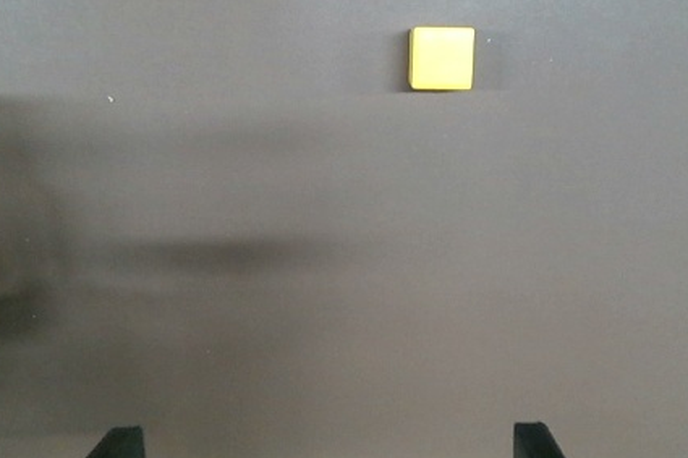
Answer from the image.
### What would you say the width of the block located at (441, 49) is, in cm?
5 cm

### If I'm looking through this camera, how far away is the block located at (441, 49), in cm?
52 cm

